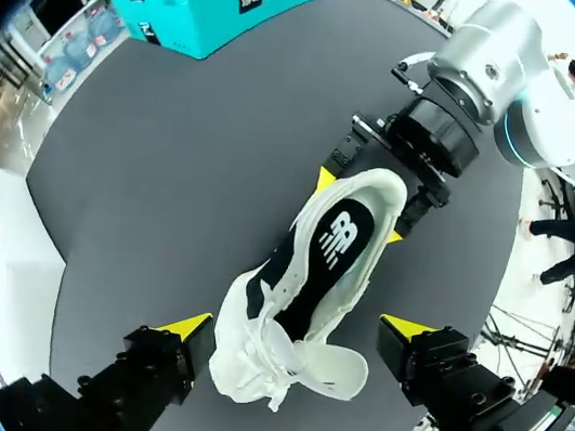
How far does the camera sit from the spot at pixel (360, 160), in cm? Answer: 29.8 centimeters or so.
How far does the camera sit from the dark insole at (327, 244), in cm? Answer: 23.8 centimeters or so.
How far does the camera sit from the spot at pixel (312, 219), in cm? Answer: 19.8 centimeters or so.
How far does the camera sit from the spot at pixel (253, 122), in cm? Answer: 29.5 centimeters or so.
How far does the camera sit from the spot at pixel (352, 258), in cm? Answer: 23.2 centimeters or so.
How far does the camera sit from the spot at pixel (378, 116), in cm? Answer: 31.3 centimeters or so.
